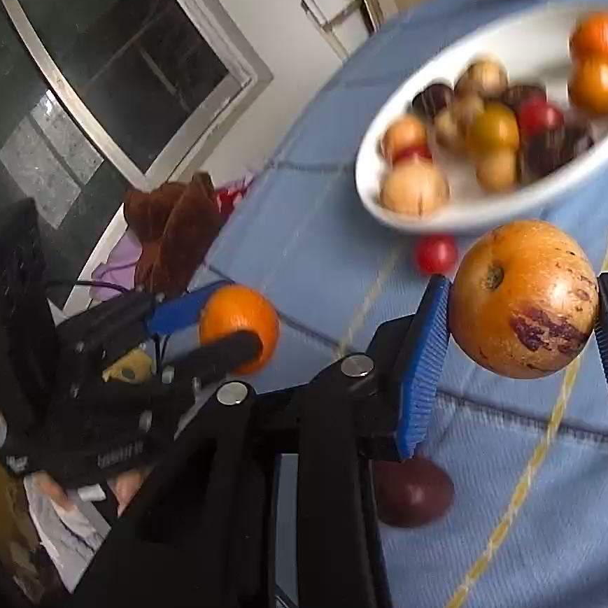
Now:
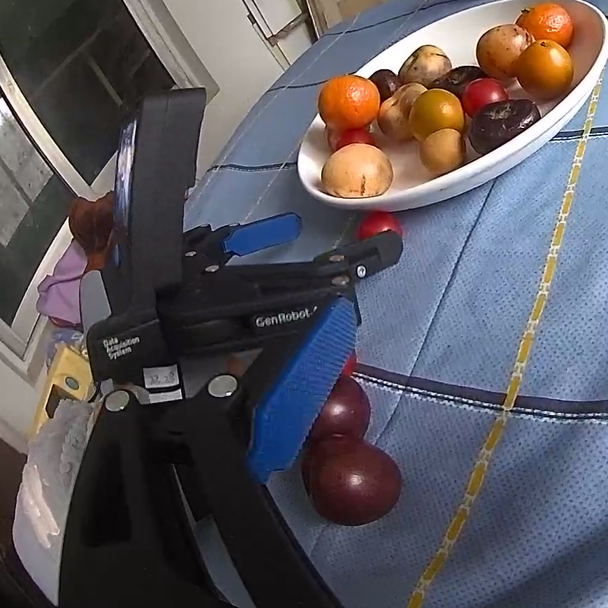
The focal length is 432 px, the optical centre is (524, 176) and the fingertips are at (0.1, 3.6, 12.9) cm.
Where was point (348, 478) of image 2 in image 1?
[404, 485]
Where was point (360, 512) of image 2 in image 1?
[412, 516]
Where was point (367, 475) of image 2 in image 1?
[421, 483]
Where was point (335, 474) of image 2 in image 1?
[393, 485]
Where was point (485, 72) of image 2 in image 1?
[541, 90]
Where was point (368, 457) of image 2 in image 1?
[422, 466]
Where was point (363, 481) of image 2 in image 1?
[417, 488]
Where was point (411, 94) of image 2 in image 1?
[468, 110]
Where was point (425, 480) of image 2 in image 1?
[474, 490]
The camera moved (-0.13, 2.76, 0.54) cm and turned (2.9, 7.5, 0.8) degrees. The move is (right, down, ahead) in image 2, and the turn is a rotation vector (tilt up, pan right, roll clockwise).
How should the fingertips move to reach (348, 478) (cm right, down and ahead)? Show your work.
Match in image 1: (404, 485)
Lens distortion: too large to triangulate
Depth: about 11.7 cm
Right of the camera: about -6.3 cm
Down from the camera: about 10.8 cm
Offset = (right, down, depth) - fingertips = (-6.3, 10.8, 11.7) - (0.1, 3.6, 12.9) = (-6.4, 7.2, -1.2) cm
Between the fingers? no
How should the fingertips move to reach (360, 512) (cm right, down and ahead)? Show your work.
Match in image 1: (412, 516)
Lens distortion: too large to triangulate
Depth: about 11.3 cm
Right of the camera: about -6.0 cm
Down from the camera: about 12.2 cm
Offset = (right, down, depth) - fingertips = (-6.0, 12.2, 11.3) - (0.1, 3.6, 12.9) = (-6.1, 8.6, -1.6) cm
Between the fingers? no
